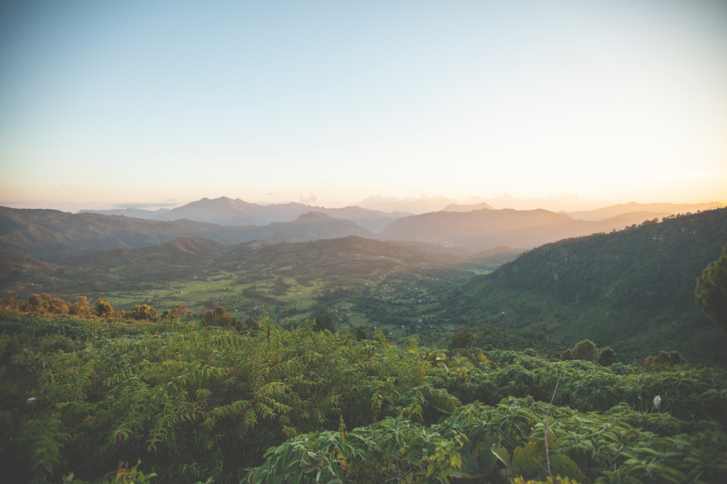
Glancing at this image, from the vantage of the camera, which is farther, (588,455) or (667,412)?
(667,412)

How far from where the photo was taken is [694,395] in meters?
3.88

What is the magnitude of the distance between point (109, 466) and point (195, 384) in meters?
1.26

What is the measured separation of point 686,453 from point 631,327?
8693 centimetres

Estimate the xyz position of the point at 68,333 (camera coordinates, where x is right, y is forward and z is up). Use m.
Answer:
(-12.98, 11.68, -4.05)

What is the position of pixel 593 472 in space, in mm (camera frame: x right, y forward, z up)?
(2267, 2613, -2270)

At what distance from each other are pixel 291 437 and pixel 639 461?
367 cm

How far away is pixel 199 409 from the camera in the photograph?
385 cm

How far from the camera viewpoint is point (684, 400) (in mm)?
3998

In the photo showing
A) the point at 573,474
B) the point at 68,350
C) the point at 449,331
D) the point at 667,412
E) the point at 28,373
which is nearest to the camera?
the point at 573,474

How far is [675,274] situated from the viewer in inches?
2694

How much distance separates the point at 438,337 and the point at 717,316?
223ft

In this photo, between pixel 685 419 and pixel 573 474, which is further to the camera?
pixel 685 419

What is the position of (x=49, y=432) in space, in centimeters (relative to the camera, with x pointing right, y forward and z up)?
(-347, 293, -210)

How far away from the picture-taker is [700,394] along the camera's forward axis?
385 cm

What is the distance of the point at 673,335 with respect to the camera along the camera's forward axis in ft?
173

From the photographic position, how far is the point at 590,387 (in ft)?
16.9

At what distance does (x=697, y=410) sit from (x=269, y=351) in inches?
273

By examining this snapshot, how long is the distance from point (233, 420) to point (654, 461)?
5.06 m

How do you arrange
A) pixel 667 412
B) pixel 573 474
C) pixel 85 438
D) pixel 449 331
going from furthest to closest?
pixel 449 331, pixel 667 412, pixel 85 438, pixel 573 474

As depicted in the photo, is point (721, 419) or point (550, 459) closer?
point (550, 459)

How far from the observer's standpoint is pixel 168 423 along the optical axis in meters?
3.49

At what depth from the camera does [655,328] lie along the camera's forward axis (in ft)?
189
